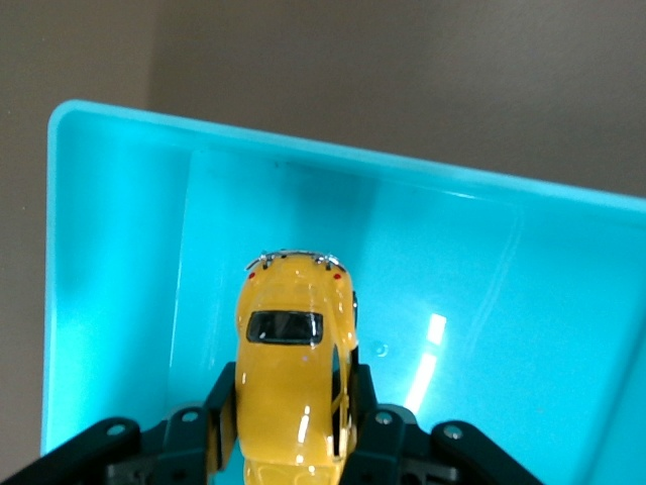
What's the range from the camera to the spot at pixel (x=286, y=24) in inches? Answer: 9.3 inches
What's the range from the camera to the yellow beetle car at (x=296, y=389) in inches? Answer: 5.0 inches
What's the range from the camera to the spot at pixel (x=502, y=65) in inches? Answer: 8.5 inches
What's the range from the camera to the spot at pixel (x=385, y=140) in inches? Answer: 9.3 inches
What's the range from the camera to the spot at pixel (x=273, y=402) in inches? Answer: 5.1 inches
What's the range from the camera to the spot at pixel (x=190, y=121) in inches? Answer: 6.0 inches
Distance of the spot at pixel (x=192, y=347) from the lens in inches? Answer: 11.2 inches
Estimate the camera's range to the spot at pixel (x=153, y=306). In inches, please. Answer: 10.2 inches
